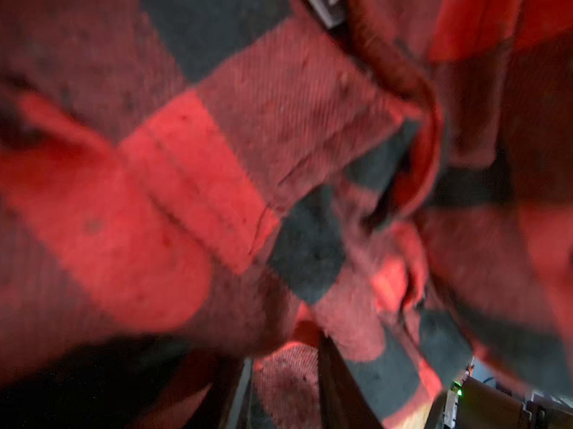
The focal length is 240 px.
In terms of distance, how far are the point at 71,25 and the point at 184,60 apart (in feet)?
0.07

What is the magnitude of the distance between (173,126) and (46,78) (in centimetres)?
2.5

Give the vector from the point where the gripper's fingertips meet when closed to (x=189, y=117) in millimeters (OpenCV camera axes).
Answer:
(-21, -71, -38)

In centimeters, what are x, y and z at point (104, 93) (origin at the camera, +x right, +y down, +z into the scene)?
(-3.9, -2.5, 5.0)

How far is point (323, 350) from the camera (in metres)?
0.08

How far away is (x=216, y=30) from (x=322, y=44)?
0.095 ft

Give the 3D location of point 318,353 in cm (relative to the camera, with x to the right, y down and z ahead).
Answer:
(1.1, 4.7, 8.9)

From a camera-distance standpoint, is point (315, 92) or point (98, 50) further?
point (315, 92)

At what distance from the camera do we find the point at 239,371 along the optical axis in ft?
0.26

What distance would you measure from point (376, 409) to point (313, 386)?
31mm

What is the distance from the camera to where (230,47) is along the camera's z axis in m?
0.06

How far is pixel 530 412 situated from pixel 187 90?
41.7cm

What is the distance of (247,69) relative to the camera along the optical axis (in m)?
0.06

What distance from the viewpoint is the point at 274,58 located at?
62mm

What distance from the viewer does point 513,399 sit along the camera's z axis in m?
0.28

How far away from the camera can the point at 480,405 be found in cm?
29.1

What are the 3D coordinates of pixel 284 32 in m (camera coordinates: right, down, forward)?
(-0.001, -0.044, 0.061)

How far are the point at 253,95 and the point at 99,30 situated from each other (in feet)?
0.11

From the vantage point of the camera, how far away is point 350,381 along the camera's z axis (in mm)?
73

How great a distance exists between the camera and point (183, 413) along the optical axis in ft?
0.25

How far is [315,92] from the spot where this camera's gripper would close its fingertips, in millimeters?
86
